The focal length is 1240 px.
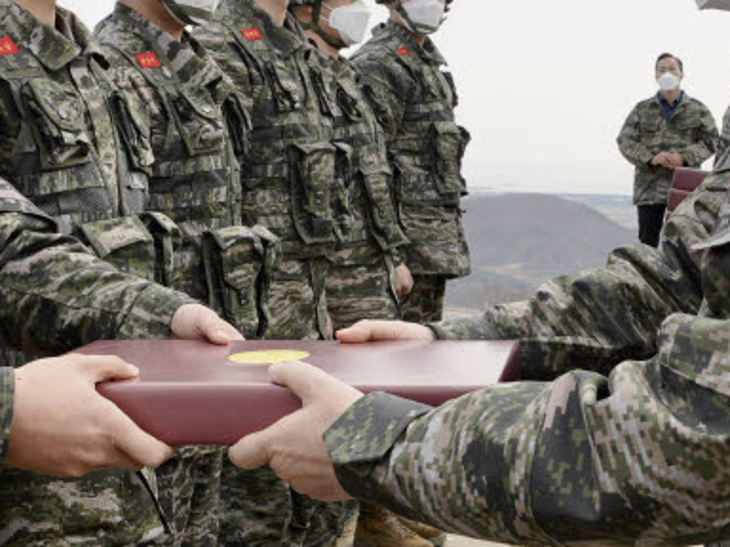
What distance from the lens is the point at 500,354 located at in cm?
220

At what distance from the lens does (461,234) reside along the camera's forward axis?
8.12 meters

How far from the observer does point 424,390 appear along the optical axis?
6.18ft

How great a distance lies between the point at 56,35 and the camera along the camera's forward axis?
133 inches

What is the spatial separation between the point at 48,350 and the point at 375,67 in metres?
5.33

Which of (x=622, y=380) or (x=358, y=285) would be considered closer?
(x=622, y=380)

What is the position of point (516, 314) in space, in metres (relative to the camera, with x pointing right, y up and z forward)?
(0.31, -0.08, 2.62)

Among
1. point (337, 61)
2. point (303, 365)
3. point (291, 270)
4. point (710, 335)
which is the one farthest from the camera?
point (337, 61)

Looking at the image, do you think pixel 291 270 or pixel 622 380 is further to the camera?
pixel 291 270

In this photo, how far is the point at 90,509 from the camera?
2900 millimetres

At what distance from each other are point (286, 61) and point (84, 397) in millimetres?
4253

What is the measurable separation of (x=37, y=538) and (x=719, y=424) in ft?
6.06

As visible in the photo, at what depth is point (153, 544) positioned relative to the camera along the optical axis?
366cm

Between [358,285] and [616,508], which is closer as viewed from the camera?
[616,508]

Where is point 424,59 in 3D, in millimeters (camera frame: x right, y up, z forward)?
(379, 1375, 7926)

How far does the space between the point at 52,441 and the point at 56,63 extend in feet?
6.09

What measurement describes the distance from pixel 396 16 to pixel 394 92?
0.54 meters

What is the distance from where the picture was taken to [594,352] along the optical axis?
2.48m

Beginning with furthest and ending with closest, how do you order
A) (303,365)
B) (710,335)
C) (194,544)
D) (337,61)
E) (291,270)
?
(337,61) → (291,270) → (194,544) → (303,365) → (710,335)

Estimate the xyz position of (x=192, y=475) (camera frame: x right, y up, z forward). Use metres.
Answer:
(-0.55, -0.64, 3.94)

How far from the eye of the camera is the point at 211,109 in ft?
14.7

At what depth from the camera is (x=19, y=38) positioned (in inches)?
130

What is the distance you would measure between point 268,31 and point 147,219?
253 cm
